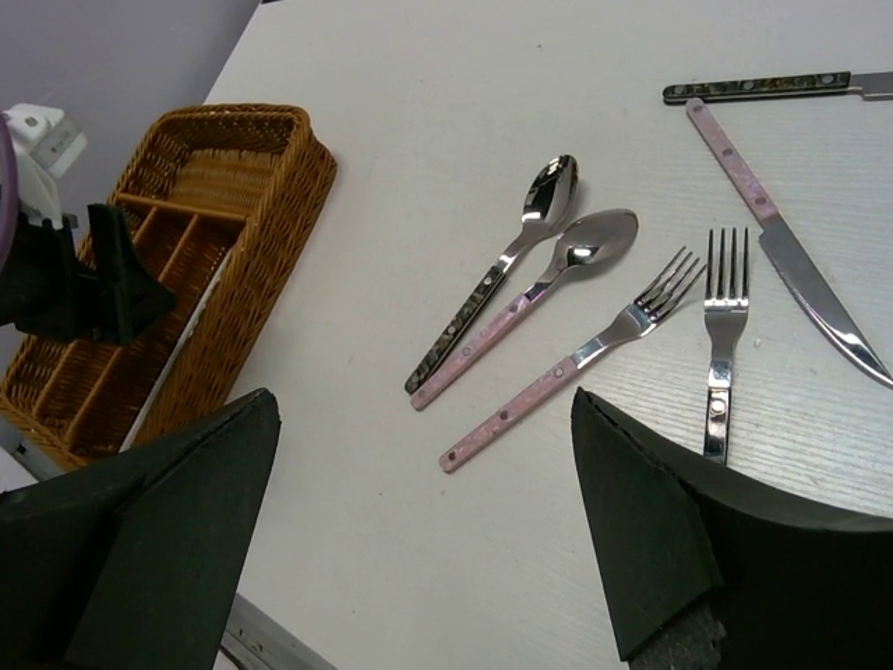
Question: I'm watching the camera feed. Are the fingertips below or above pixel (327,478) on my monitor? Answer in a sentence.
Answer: In the picture, the fingertips are above pixel (327,478).

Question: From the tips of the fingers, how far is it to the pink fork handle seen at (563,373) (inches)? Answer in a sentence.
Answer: The pink fork handle seen at (563,373) is 8.9 in away.

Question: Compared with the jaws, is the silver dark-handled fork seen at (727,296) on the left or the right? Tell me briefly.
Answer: right

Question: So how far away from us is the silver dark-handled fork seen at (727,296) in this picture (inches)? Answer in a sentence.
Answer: It's roughly 13.2 in from the lens.

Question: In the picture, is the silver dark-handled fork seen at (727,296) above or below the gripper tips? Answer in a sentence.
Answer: The silver dark-handled fork seen at (727,296) appears above the gripper tips in the picture.

